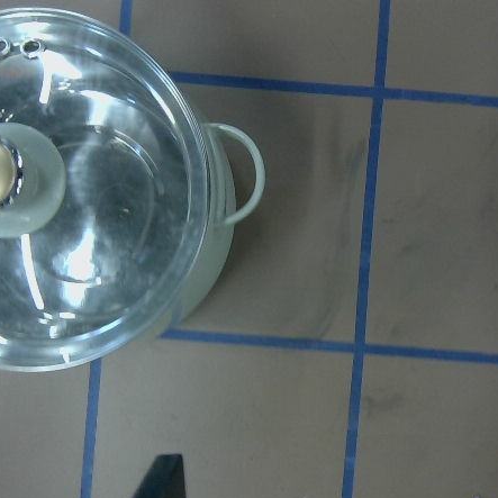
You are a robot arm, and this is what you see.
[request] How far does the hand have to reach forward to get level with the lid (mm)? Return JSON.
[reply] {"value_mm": 262}
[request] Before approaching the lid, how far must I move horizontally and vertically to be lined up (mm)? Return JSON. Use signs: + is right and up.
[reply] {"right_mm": -237, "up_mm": 53}
